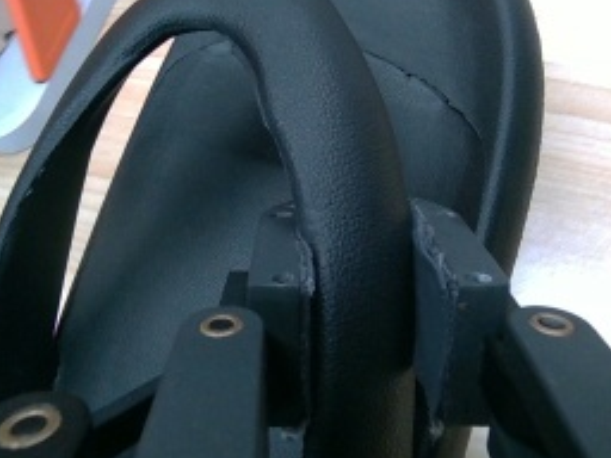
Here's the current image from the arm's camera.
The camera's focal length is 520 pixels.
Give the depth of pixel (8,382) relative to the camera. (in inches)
Depth: 6.5 in.
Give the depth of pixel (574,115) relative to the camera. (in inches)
Depth: 6.7 in.
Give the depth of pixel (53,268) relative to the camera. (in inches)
Depth: 6.6 in.
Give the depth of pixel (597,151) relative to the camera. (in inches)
Depth: 6.5 in.
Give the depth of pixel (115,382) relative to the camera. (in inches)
Depth: 6.4 in.
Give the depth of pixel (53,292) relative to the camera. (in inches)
Depth: 6.7 in.
